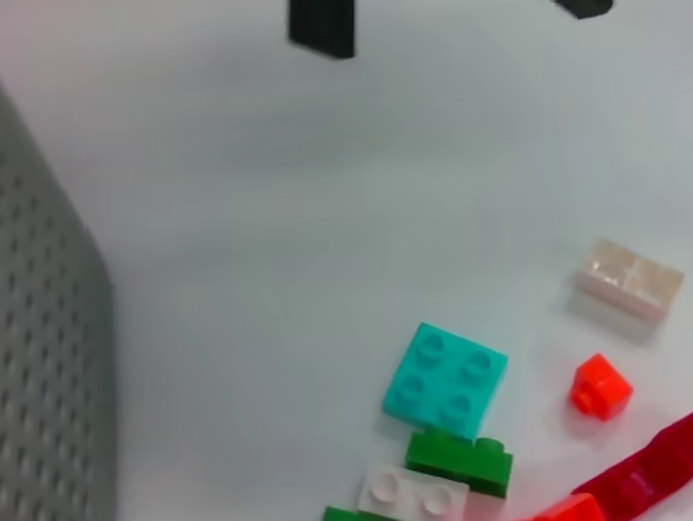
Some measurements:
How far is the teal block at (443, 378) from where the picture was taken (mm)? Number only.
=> 280
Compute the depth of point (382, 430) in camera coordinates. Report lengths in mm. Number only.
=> 283
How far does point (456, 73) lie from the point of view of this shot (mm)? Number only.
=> 349
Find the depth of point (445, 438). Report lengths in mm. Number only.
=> 268
